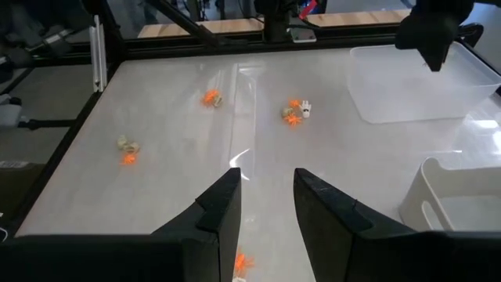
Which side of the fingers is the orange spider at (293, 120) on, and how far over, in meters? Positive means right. 0.059
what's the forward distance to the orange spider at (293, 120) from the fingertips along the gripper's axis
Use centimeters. 30.2
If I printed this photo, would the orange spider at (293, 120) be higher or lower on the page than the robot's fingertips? higher
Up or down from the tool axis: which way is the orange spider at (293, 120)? down
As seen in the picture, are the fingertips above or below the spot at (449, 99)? below
